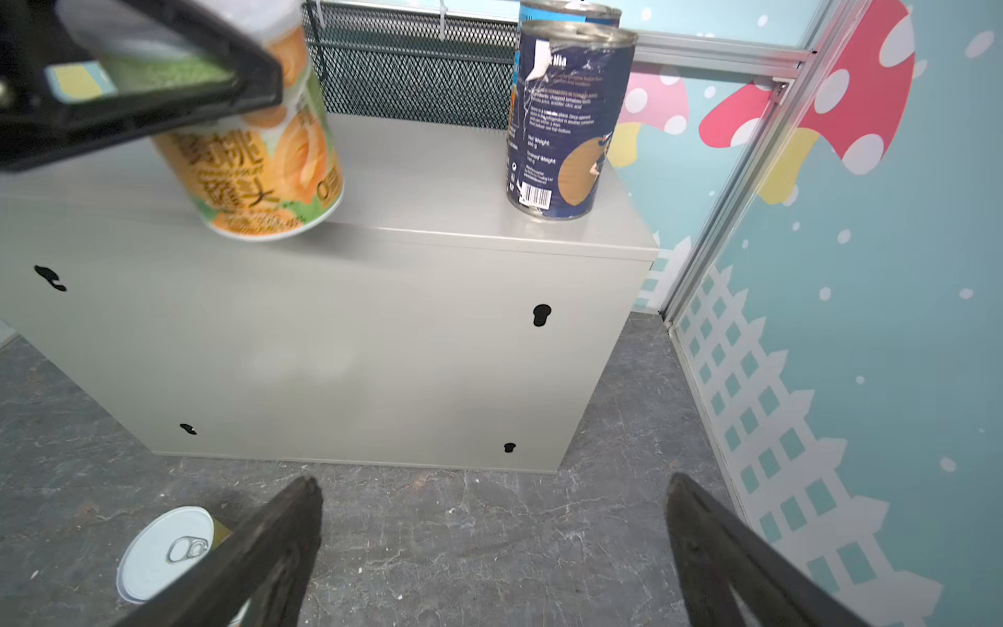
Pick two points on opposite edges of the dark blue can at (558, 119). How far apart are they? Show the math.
Physical size ~ 6.9 cm
Opposite edges: (512, 113), (614, 127)
Apparent size = sqrt((614 - 512)**2 + (127 - 113)**2) = 103 px
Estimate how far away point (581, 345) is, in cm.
31.5
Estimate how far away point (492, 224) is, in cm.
25.6
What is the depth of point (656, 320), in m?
0.723
